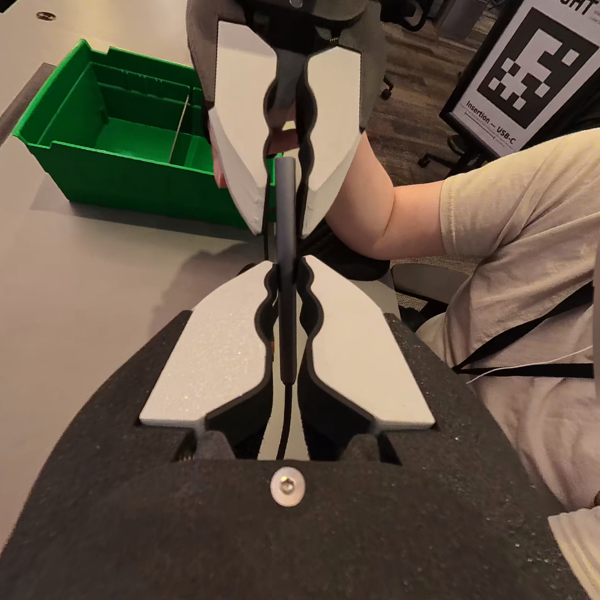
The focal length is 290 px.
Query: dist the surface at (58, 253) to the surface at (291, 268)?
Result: 35.9 cm
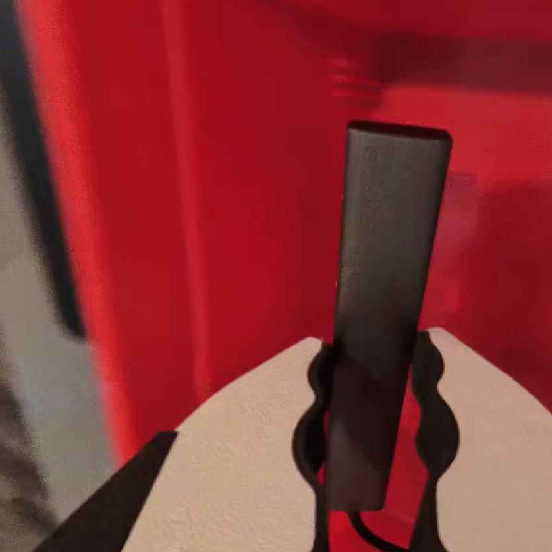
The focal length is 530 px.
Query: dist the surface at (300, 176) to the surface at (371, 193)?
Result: 4.8 cm
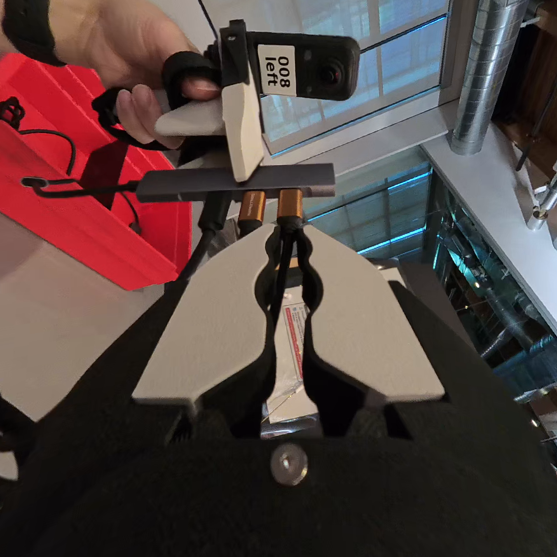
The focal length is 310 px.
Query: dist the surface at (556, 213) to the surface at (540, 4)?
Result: 166.3 cm
